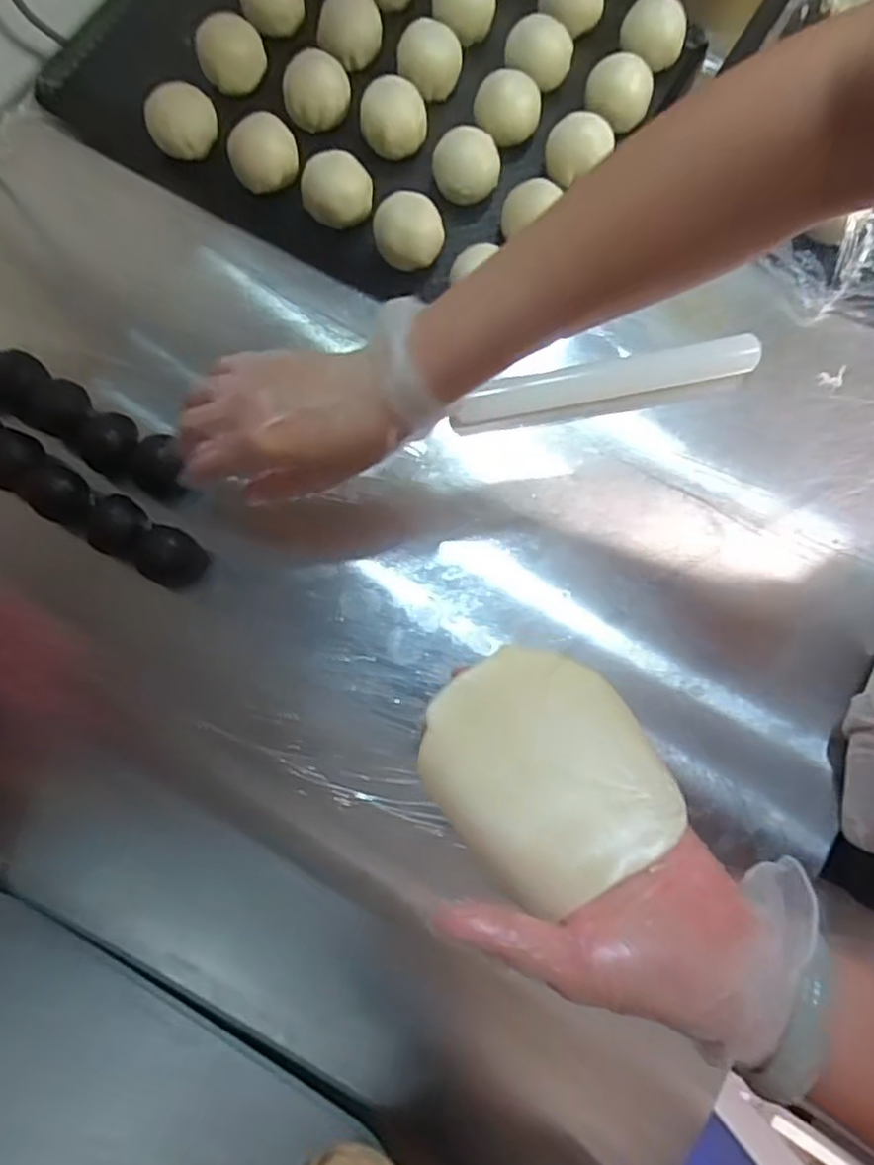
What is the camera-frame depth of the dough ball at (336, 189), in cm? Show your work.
Edge pixels: (337, 150), (337, 230)
Actual size across the view ≈ 6.0 cm
Size in pixels = 230 - 150 = 80 px
Focal length ≈ 680 px
Distance from the camera = focal length * actual size / size in pixels = 680 * 6.0 / 80 = 51.0 cm
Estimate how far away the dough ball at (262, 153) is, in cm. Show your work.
Edge pixels: (261, 111), (261, 195)
Actual size across the view ≈ 6.4 cm
Size in pixels = 195 - 111 = 84 px
Distance from the camera = focal length * actual size / size in pixels = 680 * 6.4 / 84 = 51.8 cm
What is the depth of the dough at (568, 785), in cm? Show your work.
Edge pixels: (471, 666), (615, 886)
Actual size across the view ≈ 11.2 cm
Size in pixels = sqrt((615 - 471)^2 + (886 - 666)^2) = 263 px
Distance from the camera = focal length * actual size / size in pixels = 680 * 11.2 / 263 = 29.0 cm
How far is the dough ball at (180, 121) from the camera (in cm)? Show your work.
Edge pixels: (180, 81), (180, 161)
Actual size across the view ≈ 6.1 cm
Size in pixels = 161 - 81 = 80 px
Distance from the camera = focal length * actual size / size in pixels = 680 * 6.1 / 80 = 51.9 cm
